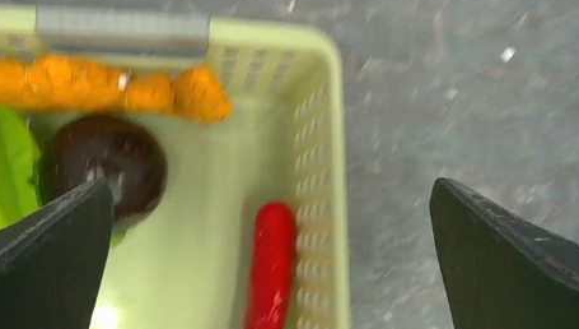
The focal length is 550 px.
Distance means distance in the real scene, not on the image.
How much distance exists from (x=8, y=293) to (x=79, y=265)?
32mm

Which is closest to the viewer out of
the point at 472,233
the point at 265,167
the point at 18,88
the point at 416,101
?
the point at 472,233

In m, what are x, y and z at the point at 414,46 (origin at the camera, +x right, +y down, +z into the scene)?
(0.084, -0.080, 0.371)

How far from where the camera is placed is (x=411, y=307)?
34.4 cm

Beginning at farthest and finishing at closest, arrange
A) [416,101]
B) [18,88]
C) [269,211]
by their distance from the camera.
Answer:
1. [416,101]
2. [269,211]
3. [18,88]

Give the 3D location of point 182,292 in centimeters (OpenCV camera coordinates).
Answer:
(-6.1, 7.2, 31.6)

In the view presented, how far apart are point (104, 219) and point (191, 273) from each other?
0.604 feet

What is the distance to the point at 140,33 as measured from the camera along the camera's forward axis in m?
0.25

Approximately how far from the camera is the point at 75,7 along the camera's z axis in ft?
1.08

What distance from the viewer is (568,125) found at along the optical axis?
0.39 m

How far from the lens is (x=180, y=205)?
323mm

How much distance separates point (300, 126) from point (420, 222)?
10.3 cm

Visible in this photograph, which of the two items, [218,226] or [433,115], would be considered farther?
[433,115]

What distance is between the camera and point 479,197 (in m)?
0.13

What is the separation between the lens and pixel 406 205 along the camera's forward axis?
353 mm

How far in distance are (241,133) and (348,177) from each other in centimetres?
7.3

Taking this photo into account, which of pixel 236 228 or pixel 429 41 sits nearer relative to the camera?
pixel 236 228

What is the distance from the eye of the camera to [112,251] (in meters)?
0.31

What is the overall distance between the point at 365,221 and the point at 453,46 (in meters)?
0.14

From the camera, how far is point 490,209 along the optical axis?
119 mm

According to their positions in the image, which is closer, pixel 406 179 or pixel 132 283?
pixel 132 283

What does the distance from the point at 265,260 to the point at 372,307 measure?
0.263ft

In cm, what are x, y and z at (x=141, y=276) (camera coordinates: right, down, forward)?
(-8.4, 6.2, 31.3)
